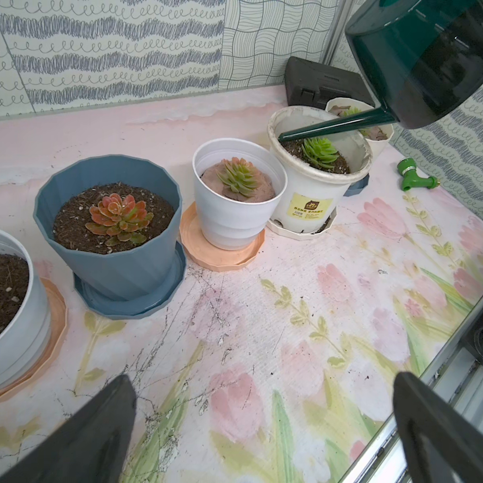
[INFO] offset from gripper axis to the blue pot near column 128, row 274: left by 139 mm and down by 71 mm
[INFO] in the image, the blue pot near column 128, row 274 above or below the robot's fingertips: above
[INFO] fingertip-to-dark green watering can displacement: right by 174 mm, up by 124 mm and forward by 276 mm
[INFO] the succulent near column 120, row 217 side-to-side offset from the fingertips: left by 156 mm
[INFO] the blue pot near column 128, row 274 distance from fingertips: 231 mm
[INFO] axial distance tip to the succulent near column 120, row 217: 209 mm
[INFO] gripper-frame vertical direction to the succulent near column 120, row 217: down
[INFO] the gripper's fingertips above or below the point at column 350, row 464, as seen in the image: above
